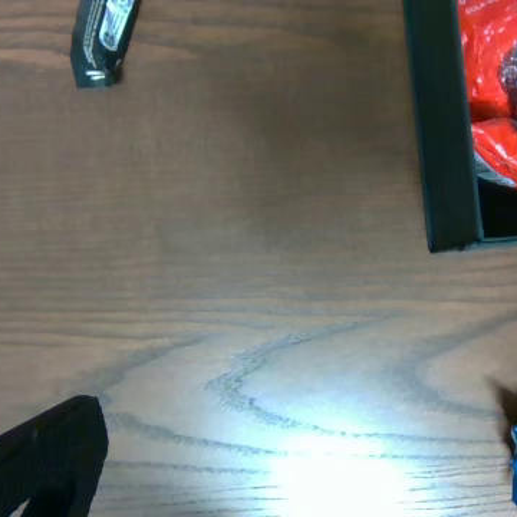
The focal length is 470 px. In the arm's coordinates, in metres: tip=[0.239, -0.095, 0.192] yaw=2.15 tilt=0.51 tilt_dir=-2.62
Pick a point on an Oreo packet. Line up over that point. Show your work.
Oreo packet: at (99, 22)
Spot straight below the gripper: (302, 330)
Offset right in the image ≈ -0.125 m
Offset up in the image ≈ 0.185 m
Image right, in the arm's axes = (cos(yaw), sin(yaw)) = (cos(2.15), sin(2.15)) = (-0.547, 0.837)
Image up, in the arm's axes = (-sin(yaw), cos(yaw)) = (-0.837, -0.547)
Move = offset right × image right + offset up × image up = -0.125 × (-0.547, 0.837) + 0.185 × (-0.837, -0.547) = (-0.086, -0.206) m
New position = tip + move = (0.239, -0.095) + (-0.086, -0.206) = (0.153, -0.301) m
Distance to move = √((-0.086)² + (-0.206)²) = 0.223 m
Lined up before moving (within 0.02 m)? 0.223 ≥ 0.02, so no
